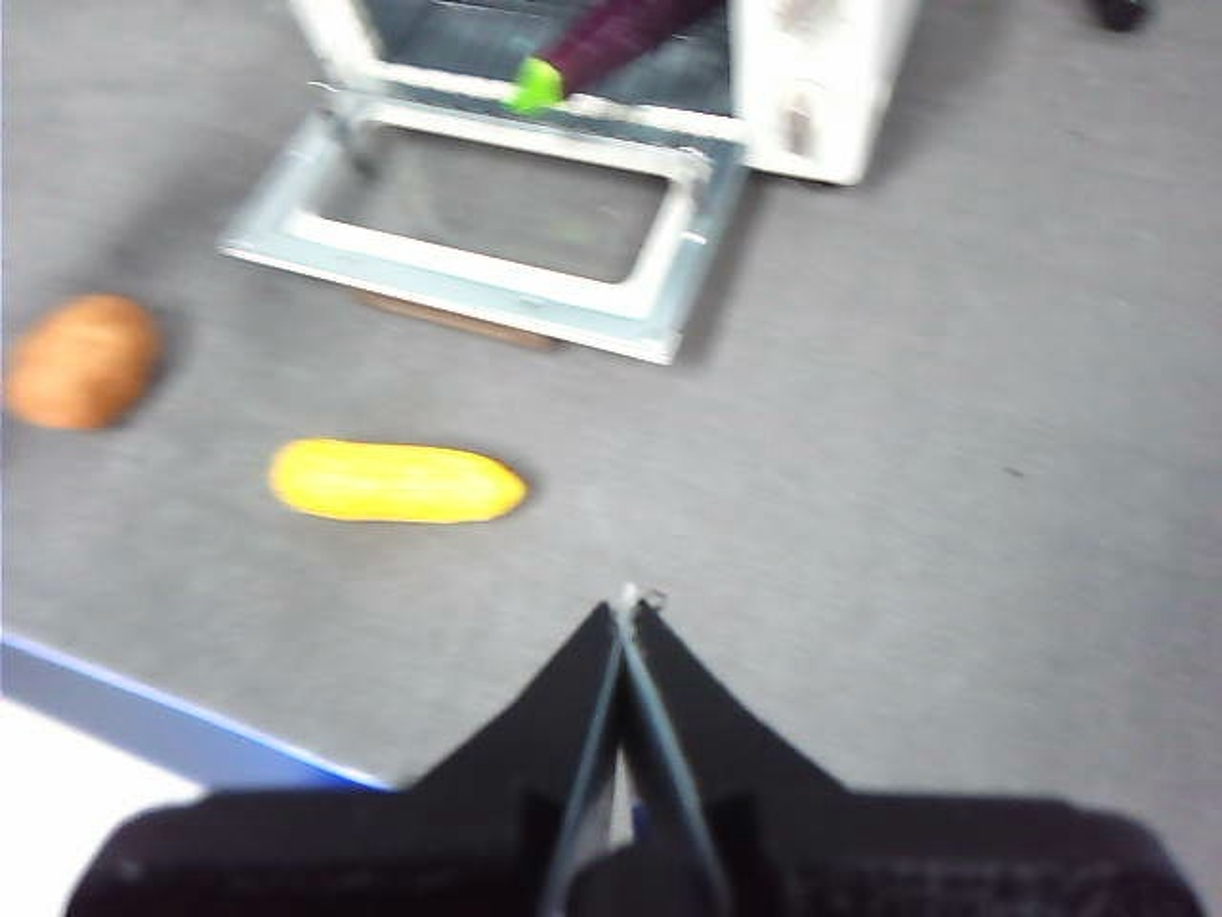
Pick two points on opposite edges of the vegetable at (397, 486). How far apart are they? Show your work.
True size ≈ 4.0 cm
Edges: (395, 520), (400, 446)
Size in the image = √((400 - 395)² + (520 - 446)²) = 74 px
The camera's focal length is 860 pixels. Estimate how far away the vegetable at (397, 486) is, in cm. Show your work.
Depth = focal length · true size / size in the image = 860 · 4.0 / 74 = 46.5 cm
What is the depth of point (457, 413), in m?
0.520
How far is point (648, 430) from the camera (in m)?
0.499
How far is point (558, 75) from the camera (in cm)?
49.0
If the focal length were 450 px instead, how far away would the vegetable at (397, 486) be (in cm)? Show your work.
Depth = focal length · true size / size in the image = 450 · 4.0 / 74 = 24.3 cm
